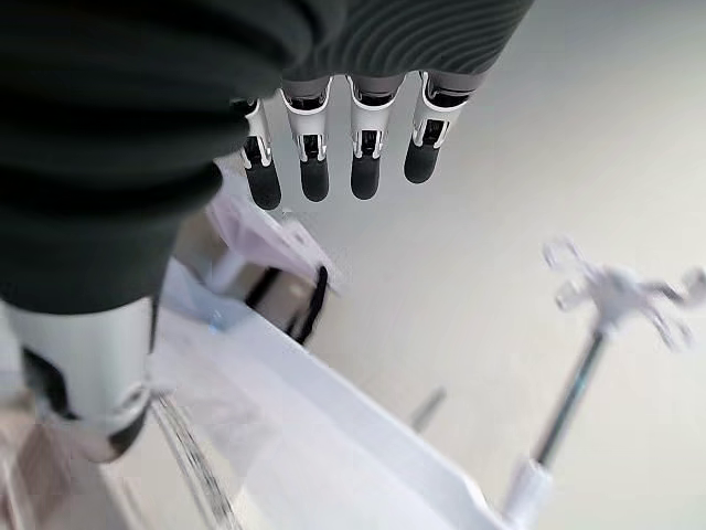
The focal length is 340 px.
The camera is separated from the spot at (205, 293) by 19.1 inches.
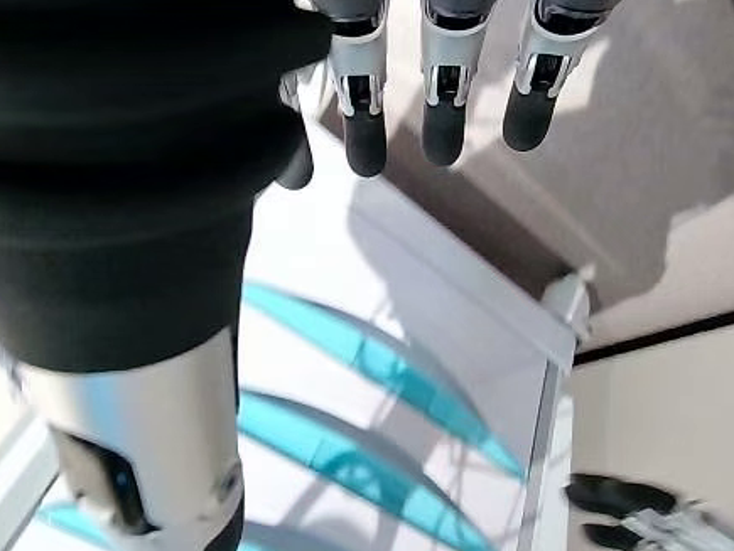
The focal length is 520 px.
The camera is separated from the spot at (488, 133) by 32.0 inches.
